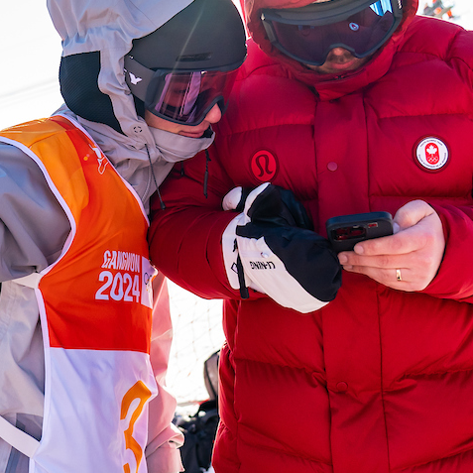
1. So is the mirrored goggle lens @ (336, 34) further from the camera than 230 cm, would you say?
no
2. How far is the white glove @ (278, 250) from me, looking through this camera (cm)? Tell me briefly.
94.2 cm.
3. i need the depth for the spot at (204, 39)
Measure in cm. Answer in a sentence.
It's about 112.2 cm away.
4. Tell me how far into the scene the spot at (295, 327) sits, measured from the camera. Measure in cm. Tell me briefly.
104.9 cm.
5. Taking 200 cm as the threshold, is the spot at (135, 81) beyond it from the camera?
no
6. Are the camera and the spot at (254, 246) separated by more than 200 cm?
no
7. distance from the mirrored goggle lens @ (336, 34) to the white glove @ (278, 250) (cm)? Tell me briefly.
Roughly 32.5 cm in a straight line.
